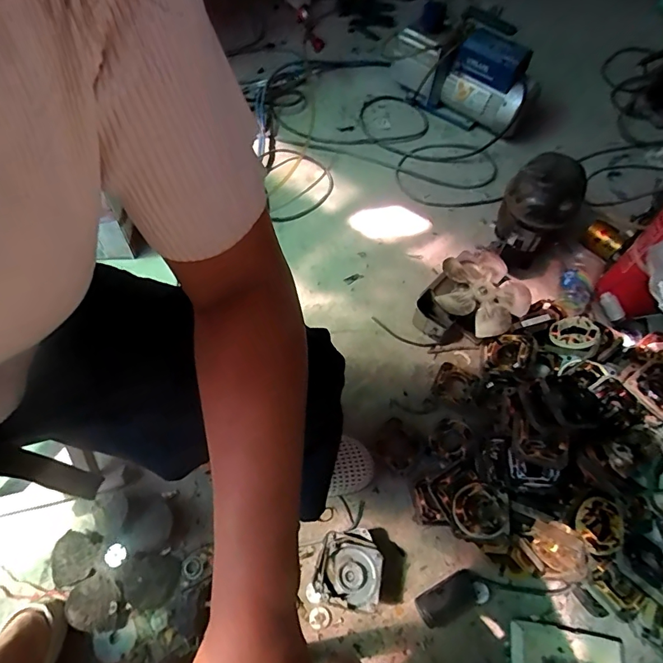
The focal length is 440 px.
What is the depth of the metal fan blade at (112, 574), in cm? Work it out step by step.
Opposite edges: (111, 495), (111, 617)
Actual size ~ 19.1 cm
Apparent size = 617 - 495 = 122 px
Depth = focal length * actual size / apparent size = 440 * 19.1 / 122 = 68.9 cm
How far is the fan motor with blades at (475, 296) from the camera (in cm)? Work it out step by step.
Opposite edges: (418, 299), (532, 298)
Actual size ~ 23.4 cm
Apparent size = sqrt((532 - 418)**2 + (299 - 298)**2) = 114 px
Depth = focal length * actual size / apparent size = 440 * 23.4 / 114 = 90.3 cm
